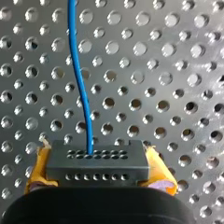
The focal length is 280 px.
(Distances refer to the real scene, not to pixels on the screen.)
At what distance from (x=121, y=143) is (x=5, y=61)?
0.359 ft

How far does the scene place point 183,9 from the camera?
0.659ft

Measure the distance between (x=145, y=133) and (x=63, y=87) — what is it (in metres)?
0.071

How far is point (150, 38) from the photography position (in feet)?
0.671

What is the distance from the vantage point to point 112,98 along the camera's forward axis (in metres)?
0.212

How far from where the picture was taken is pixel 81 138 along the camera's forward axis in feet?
0.718

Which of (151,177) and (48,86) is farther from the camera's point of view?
(48,86)

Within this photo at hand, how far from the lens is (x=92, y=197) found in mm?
80

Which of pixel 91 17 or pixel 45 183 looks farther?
pixel 91 17

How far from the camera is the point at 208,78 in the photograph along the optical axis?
20.8 cm

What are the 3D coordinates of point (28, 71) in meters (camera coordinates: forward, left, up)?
(0.213, 0.064, 0.031)

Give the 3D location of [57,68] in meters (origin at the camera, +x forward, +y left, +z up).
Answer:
(0.212, 0.041, 0.033)

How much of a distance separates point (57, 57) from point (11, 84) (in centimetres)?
4.2

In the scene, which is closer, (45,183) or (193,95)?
(45,183)

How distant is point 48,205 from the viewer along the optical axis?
77 millimetres

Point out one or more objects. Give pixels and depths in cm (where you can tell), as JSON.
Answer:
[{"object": "blue cable", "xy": [80, 89]}, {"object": "black connector block", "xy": [97, 168], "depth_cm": 11.1}]

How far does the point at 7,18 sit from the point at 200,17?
0.138 m

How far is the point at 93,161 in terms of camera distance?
4.51 inches
